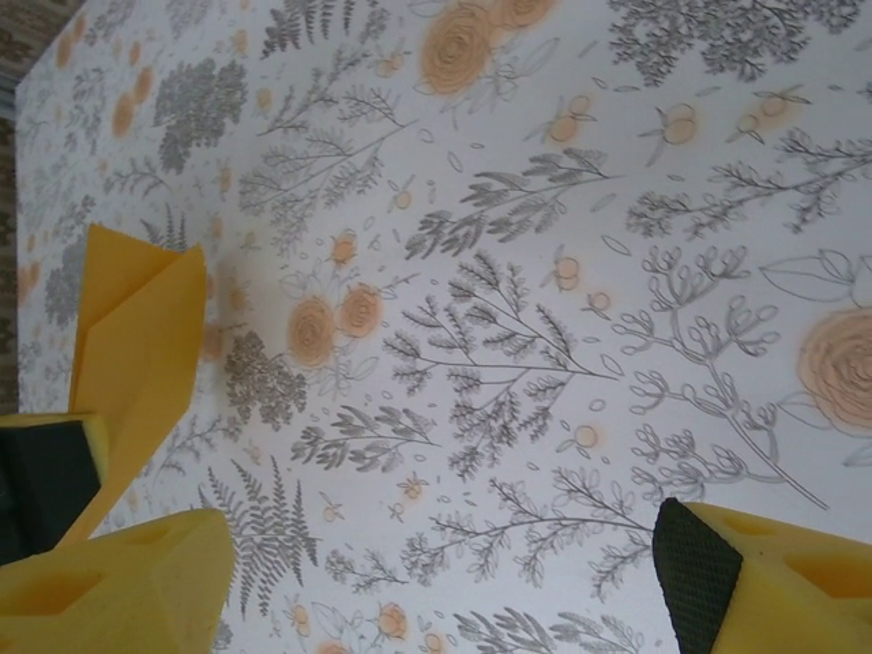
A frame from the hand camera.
**Question:** How far away is the floral cloth near [537, 248] from the hand's fingertips? Answer in cm. No need to be exact.
**Answer:** 16

